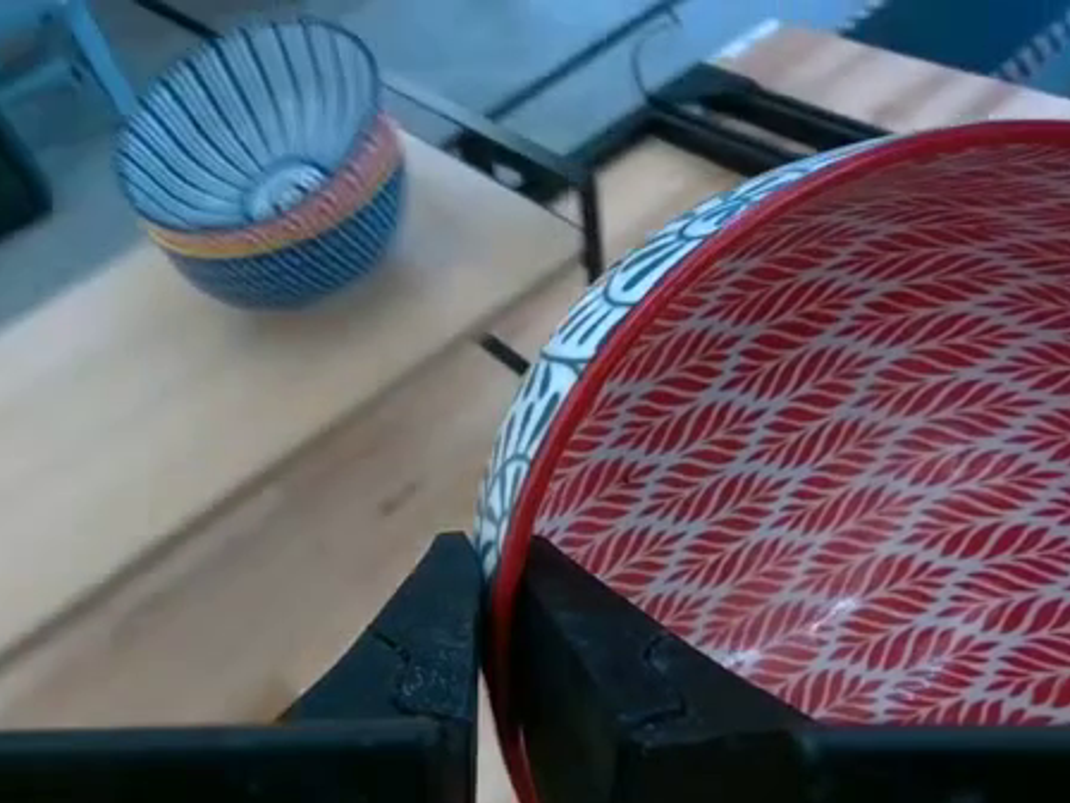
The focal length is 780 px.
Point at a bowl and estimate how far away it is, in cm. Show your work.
Pixel: (259, 163)
Edges: (207, 43), (332, 293)
Apparent span = √((332 − 207)² + (293 − 43)²) = 280 px
Real span ≈ 13.3 cm
Distance from the camera = focal length × real span / apparent span = 780 × 13.3 / 280 = 37.0 cm
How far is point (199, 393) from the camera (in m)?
0.367
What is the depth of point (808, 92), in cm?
66.6
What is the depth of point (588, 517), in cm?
12.9
